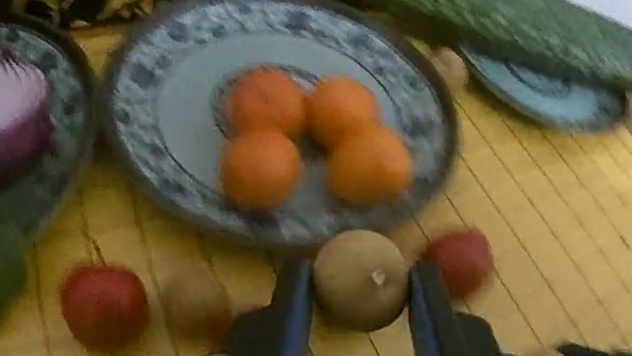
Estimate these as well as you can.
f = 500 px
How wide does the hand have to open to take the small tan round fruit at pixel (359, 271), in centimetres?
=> ~2.1 centimetres
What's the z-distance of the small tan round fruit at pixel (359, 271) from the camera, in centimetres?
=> ~11.0 centimetres
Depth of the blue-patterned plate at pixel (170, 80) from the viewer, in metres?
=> ~0.237 metres
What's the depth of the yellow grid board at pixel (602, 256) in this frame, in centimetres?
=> ~24.0 centimetres
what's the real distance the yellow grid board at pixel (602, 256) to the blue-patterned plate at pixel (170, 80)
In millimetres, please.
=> ~245 millimetres
